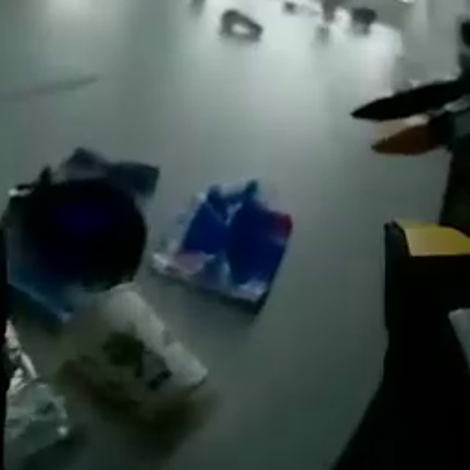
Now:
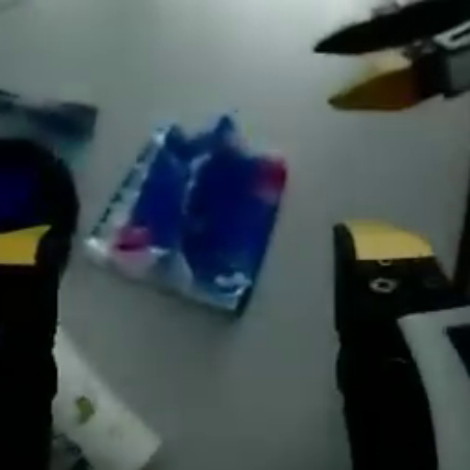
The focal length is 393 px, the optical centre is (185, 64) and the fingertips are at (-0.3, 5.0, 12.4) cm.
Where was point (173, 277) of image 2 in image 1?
[214, 280]
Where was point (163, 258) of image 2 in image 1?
[208, 264]
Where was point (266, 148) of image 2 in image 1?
[278, 207]
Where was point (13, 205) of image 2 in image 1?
[97, 227]
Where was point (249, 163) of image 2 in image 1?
[267, 215]
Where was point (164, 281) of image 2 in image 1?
[207, 283]
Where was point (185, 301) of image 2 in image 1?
[222, 296]
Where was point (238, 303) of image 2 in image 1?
[259, 301]
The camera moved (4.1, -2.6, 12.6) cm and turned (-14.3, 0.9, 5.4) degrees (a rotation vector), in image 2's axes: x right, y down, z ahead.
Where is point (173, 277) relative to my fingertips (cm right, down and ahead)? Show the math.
Match in image 1: (214, 280)
Lens distortion: large, but it mostly cancels out here
With the camera's turn undone = (214, 280) rotated by (14.3, -0.9, -5.4) degrees = (219, 163)
Disparity in y = 163 − 277 = -114 px
Pixels from centre = 163 − 64 = 99 px
Depth = (focal length × move down − pixels from centre × move ahead) / disparity = (393 × (-2.6) − 99 × 12.6) / (-114) = (-1021.8 − 1247.4) / (-114) = -2269.2 / (-114) = 19.9 cm
Right of the camera ≈ -0.6 cm
Down from the camera ≈ 12.1 cm
From the fingertips = (right, down, depth) − fingertips = (-0.6, 12.1, 19.9) − (-0.3, 5.0, 12.4) = (-0.3, 7.1, 7.5) cm
Would the fingertips close on that exact spot? no
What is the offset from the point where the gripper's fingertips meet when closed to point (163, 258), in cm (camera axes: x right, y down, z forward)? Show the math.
Match in image 1: (208, 264)
Lens distortion: large, but it mostly cancels out here
With the camera's turn undone = (208, 264) rotated by (14.3, -0.9, -5.4) degrees = (213, 150)
Disparity in y = 150 − 258 = -108 px
Pixels from centre = 150 − 64 = 86 px
Depth = (focal length × move down − pixels from centre × move ahead) / disparity = (393 × (-2.6) − 86 × 12.6) / (-108) = (-1021.8 − 1083.6) / (-108) = -2105.4 / (-108) = 19.5 cm
Right of the camera ≈ -1.2 cm
Down from the camera ≈ 10.6 cm
From the fingertips = (right, down, depth) − fingertips = (-1.2, 10.6, 19.5) − (-0.3, 5.0, 12.4) = (-0.9, 5.6, 7.1) cm
Would the fingertips close on that exact spot? no
